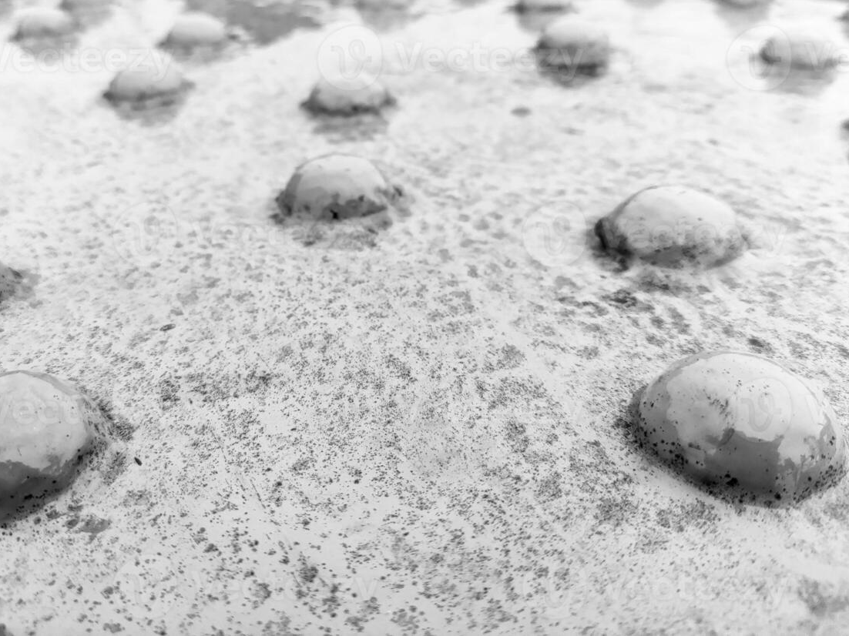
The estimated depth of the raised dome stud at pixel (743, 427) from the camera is 12 cm.
